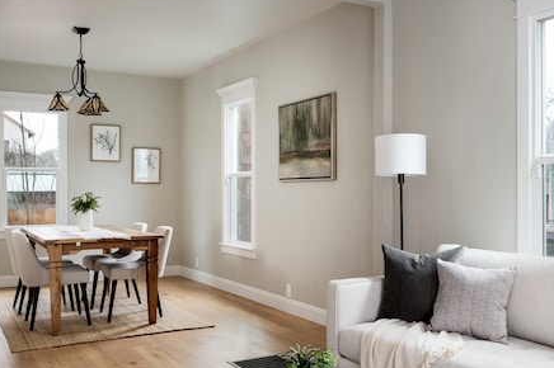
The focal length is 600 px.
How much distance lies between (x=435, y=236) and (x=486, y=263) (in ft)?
2.56

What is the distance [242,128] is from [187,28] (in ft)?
4.72

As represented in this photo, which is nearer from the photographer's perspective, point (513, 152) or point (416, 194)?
point (513, 152)

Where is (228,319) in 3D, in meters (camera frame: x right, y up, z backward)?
(-0.44, -1.23, -5.47)

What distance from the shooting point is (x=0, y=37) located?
6190mm

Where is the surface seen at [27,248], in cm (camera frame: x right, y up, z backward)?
(-208, -54, -504)

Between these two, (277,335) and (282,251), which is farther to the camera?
(282,251)

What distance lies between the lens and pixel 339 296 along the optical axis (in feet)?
10.6

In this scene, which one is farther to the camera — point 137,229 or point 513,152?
point 137,229

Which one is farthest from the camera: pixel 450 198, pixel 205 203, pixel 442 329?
pixel 205 203

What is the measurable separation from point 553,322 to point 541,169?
3.09 ft

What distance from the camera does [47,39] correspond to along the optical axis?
627cm

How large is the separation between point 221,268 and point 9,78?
348cm

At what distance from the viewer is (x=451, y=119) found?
12.8 ft

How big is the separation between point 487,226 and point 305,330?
77.2 inches

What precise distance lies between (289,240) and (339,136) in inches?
49.4

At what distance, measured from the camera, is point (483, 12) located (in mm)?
3695

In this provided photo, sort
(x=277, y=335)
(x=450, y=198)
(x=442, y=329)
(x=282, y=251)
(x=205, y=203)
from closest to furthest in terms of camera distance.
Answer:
(x=442, y=329) < (x=450, y=198) < (x=277, y=335) < (x=282, y=251) < (x=205, y=203)

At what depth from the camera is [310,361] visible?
201 centimetres

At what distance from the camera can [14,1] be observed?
197 inches

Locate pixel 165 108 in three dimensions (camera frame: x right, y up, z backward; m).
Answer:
(-1.53, 1.04, -8.37)

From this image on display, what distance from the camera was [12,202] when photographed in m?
7.42

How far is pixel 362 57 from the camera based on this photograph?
482cm
